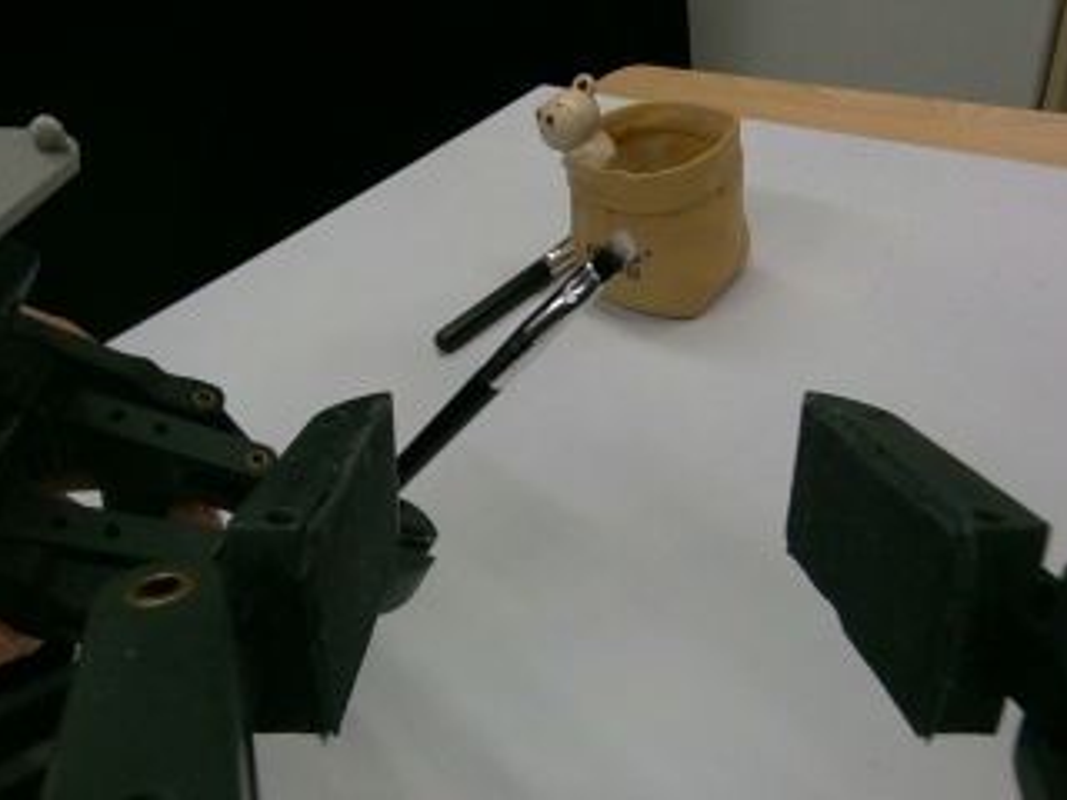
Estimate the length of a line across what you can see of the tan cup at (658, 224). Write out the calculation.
Real size: about 10.4 cm
Endpoints: (649, 101), (666, 317)
Apparent size = sqrt((666 - 649)^2 + (317 - 101)^2) = 217 px
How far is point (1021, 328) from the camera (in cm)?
28.5
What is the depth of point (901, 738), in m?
0.193
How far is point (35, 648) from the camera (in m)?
0.151
